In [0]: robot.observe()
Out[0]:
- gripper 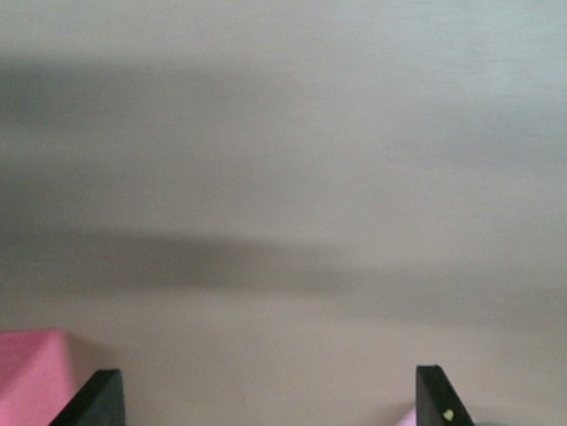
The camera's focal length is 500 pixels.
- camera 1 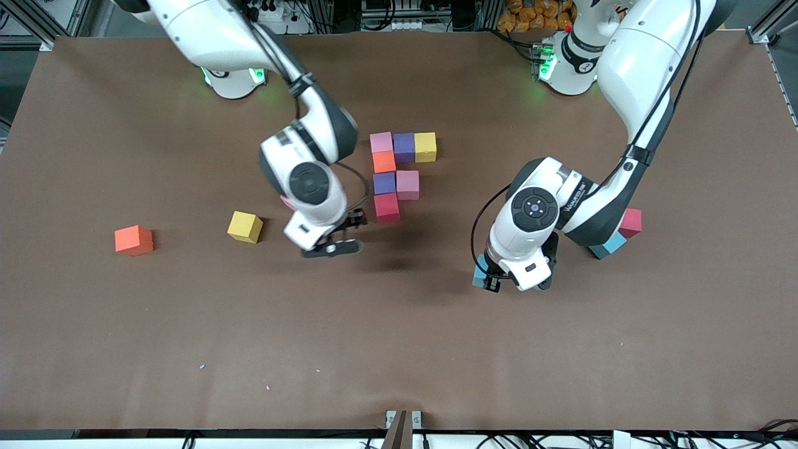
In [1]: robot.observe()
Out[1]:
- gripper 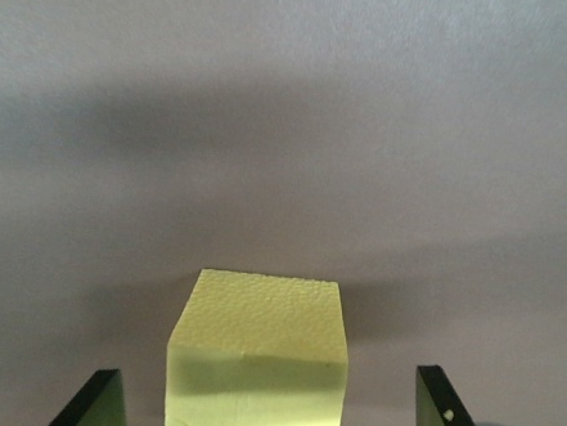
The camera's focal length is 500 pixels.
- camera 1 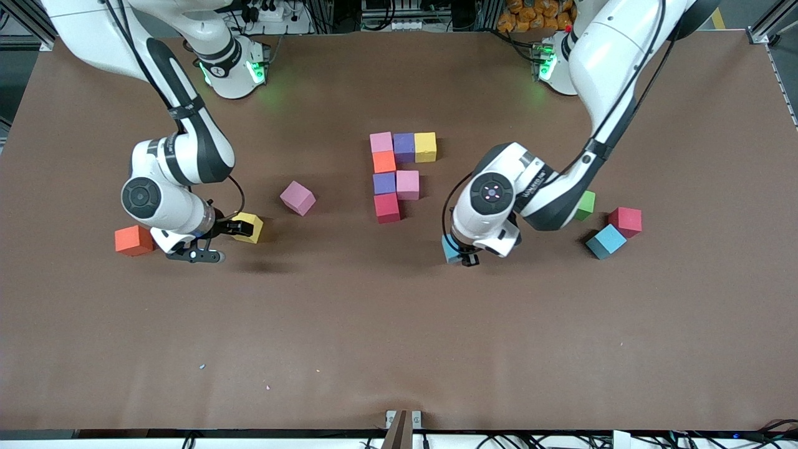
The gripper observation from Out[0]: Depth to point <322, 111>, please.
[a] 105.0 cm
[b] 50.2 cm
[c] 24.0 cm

[c]

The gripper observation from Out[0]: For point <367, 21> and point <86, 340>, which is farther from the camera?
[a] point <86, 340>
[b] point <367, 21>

[a]

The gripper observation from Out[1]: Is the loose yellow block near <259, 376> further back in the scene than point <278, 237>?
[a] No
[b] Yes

[a]

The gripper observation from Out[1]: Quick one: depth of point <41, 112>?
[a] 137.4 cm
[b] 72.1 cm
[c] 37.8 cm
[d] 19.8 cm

[d]

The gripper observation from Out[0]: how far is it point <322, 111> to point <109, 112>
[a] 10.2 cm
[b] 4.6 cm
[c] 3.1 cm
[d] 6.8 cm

[a]

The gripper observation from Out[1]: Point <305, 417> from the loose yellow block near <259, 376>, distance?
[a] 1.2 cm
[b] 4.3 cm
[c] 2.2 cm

[c]

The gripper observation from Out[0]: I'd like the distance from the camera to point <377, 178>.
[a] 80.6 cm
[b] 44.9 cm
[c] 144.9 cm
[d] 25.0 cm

[d]

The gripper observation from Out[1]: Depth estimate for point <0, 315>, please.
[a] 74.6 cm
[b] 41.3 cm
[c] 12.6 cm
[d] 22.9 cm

[d]

